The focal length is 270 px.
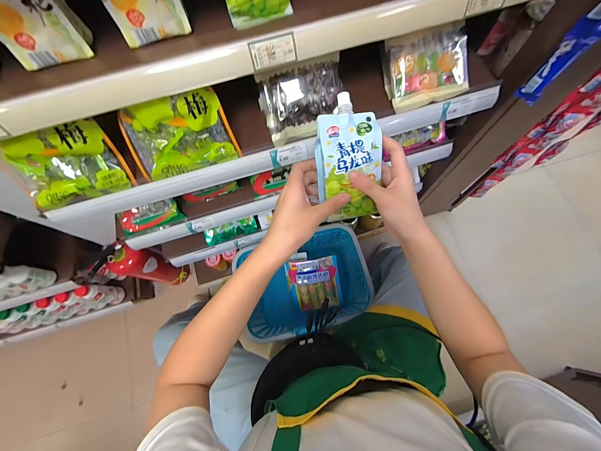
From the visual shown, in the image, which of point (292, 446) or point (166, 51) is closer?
point (292, 446)

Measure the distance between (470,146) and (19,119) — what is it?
0.876 m

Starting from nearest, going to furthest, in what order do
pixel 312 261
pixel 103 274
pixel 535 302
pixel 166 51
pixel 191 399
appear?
pixel 191 399 → pixel 166 51 → pixel 312 261 → pixel 103 274 → pixel 535 302

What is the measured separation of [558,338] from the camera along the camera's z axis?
133.0 cm

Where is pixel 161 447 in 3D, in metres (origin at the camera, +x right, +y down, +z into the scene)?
(-0.139, 0.223, 0.272)

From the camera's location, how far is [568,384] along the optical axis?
39.07 inches

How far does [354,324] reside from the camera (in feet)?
2.198

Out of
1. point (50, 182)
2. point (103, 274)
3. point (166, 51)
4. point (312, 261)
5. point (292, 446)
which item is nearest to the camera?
point (292, 446)

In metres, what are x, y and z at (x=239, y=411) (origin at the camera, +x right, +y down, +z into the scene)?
(-0.130, 0.393, 0.574)

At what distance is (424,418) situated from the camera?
294mm

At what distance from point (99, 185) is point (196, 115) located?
8.35 inches

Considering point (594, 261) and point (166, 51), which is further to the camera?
point (594, 261)

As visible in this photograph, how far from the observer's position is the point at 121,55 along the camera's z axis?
36.6cm

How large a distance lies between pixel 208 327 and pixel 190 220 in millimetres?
413

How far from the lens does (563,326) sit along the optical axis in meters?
1.307

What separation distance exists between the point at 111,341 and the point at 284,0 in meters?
1.785

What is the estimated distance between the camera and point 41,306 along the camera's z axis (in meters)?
0.902

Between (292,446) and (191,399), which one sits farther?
(191,399)

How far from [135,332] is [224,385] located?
791 mm

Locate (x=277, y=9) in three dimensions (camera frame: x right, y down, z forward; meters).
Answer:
(-0.031, -0.292, 0.367)

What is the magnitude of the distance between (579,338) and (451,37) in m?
1.550

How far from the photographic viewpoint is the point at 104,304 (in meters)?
1.030

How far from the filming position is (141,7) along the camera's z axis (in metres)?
0.324
